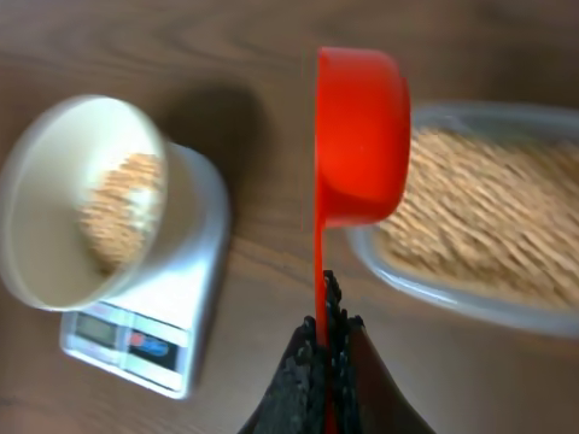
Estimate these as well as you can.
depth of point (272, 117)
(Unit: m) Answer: Close to 0.373 m.
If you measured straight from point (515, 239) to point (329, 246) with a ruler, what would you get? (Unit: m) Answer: About 0.144 m apart.
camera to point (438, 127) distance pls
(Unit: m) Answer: 0.243 m or so.
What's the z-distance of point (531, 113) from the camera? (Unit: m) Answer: 0.213 m or so.
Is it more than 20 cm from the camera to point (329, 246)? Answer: Yes
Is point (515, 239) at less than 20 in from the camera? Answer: Yes
